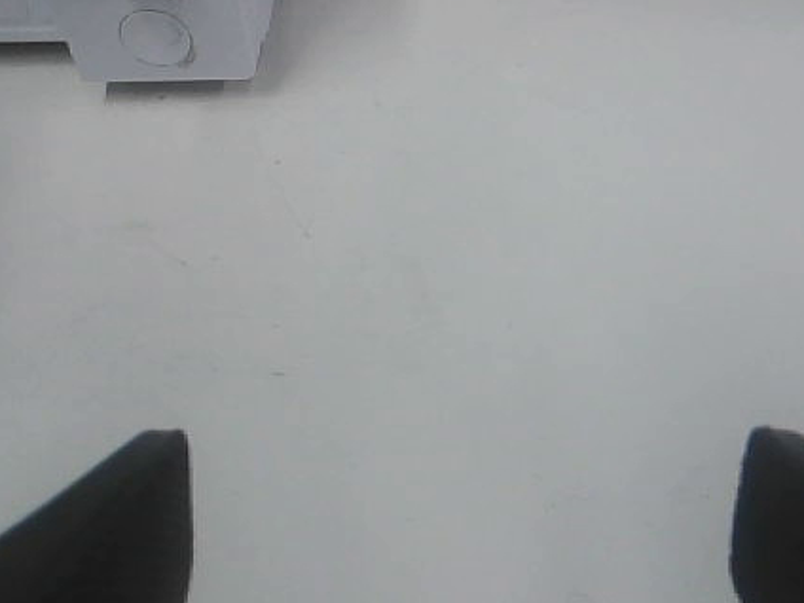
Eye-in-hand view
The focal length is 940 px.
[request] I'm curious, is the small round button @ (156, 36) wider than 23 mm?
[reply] yes
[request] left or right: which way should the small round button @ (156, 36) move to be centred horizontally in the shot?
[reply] right
